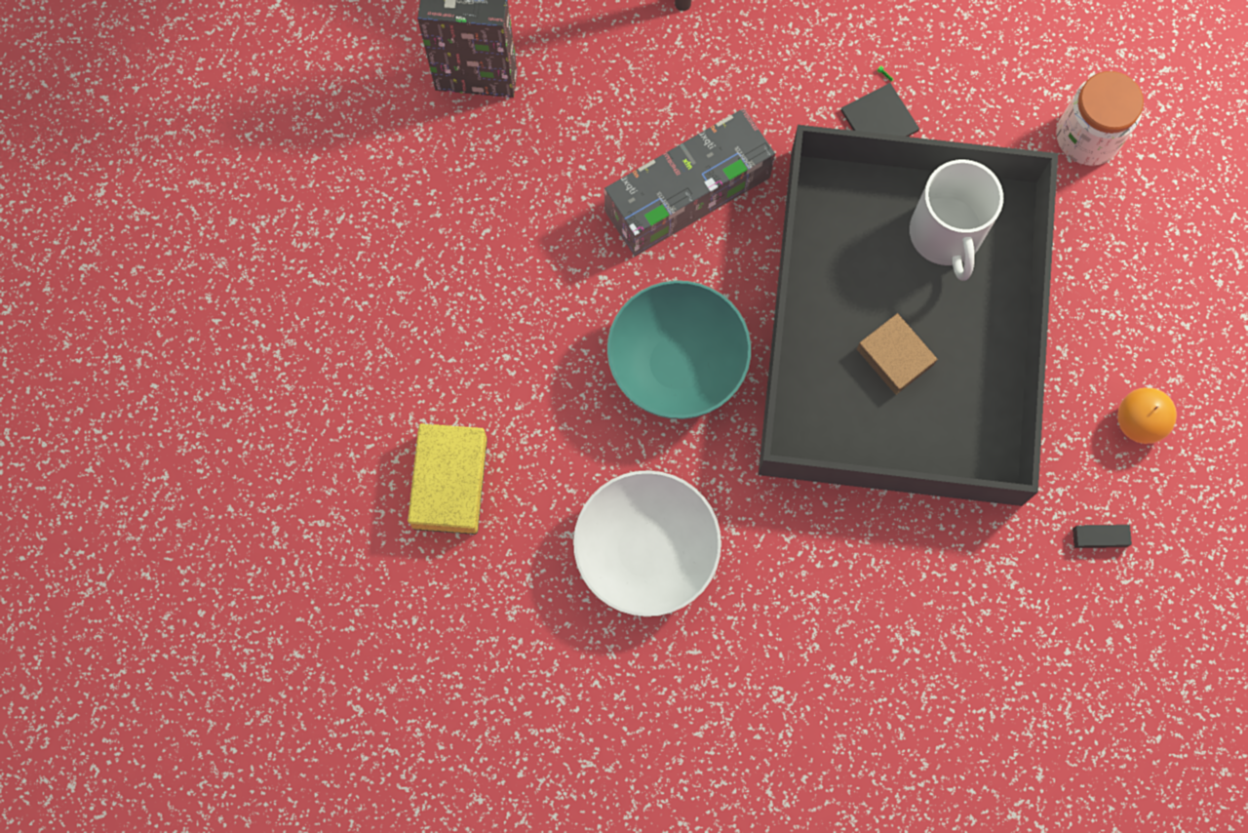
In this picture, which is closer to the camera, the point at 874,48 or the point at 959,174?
the point at 959,174

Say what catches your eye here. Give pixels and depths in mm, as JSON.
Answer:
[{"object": "jar", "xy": [1100, 118], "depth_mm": 1877}, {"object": "tile", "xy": [880, 113], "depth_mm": 1980}]

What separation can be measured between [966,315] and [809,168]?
25.6 centimetres

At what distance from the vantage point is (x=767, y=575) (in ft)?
6.06

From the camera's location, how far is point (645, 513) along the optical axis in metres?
1.86

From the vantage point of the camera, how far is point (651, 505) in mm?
1860

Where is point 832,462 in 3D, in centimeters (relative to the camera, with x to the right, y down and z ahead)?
(22.7, 5.1, 180.3)

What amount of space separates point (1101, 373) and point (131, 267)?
113.6 centimetres

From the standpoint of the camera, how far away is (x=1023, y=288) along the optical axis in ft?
6.33

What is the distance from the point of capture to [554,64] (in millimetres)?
2006

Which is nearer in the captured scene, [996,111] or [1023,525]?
[1023,525]

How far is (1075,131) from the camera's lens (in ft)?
6.28

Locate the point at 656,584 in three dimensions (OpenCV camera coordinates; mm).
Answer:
(36, 187, 1840)

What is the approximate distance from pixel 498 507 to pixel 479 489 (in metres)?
0.04

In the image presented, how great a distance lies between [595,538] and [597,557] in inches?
0.82

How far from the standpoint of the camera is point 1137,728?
1805mm

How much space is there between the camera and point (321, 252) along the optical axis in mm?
1945
